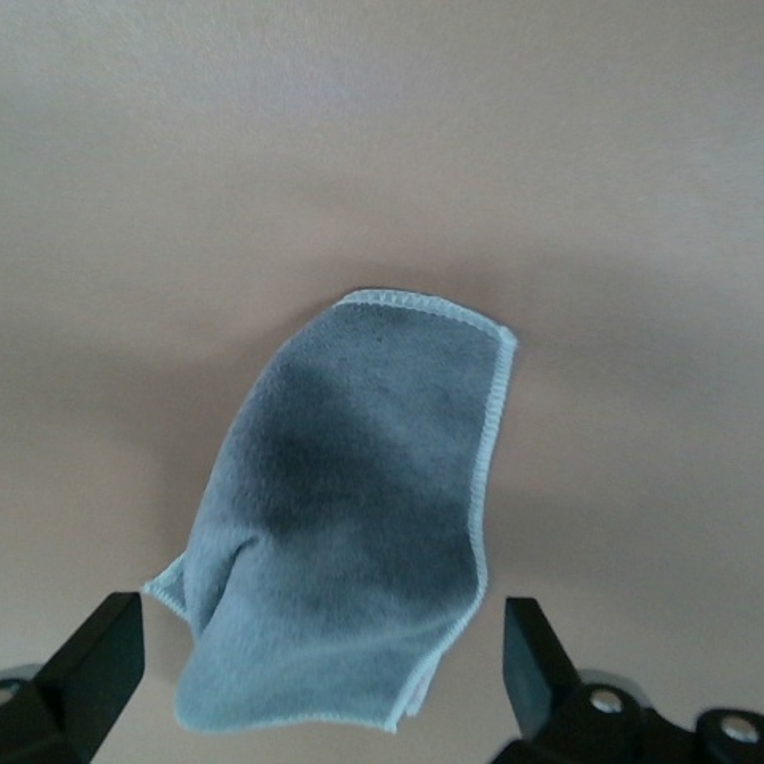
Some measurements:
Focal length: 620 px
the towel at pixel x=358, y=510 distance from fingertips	9 centimetres
